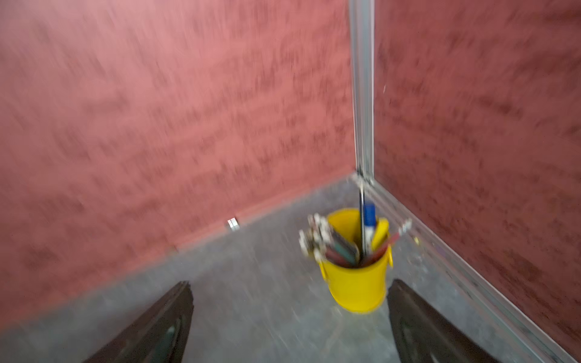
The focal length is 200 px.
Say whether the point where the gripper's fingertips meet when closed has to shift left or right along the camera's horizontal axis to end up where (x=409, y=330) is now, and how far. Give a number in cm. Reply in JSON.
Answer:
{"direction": "right", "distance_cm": 4.8}

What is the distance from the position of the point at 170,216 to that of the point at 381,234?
17.89 inches

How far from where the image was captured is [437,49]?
0.28 meters

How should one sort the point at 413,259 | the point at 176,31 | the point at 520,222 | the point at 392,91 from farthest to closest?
the point at 392,91, the point at 413,259, the point at 176,31, the point at 520,222

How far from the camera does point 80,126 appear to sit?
34.1 cm

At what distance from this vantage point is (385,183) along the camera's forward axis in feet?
1.71

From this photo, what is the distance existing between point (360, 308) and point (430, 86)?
1.076 feet

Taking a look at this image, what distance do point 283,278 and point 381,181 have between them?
0.34 m

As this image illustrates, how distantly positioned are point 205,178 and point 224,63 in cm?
22.8

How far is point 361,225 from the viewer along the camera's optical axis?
0.961 ft

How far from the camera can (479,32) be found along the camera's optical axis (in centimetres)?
22.5

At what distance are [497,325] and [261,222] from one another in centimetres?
41.9

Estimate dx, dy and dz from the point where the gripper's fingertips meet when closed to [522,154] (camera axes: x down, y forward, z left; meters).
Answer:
(-0.075, 0.134, -0.265)

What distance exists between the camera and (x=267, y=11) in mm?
345

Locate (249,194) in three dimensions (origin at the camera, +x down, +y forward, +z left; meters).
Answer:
(0.040, 0.520, 0.097)

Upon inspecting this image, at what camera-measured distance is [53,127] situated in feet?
1.08

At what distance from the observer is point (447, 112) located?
0.970 feet

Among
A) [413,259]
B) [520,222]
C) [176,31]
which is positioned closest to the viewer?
[520,222]

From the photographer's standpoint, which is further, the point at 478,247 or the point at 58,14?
the point at 478,247

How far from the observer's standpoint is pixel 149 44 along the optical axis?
1.041 ft

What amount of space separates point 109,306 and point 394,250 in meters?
0.60

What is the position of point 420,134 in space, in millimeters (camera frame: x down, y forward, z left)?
(-71, 360, -236)

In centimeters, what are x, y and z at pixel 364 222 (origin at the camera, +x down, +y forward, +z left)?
(6.0, 29.0, -11.0)

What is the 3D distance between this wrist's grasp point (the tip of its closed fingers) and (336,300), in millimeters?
280

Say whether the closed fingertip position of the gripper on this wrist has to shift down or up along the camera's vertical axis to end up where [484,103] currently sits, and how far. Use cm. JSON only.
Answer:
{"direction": "up", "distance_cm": 13.5}

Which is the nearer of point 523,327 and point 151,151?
point 523,327

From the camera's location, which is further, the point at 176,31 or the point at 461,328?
the point at 176,31
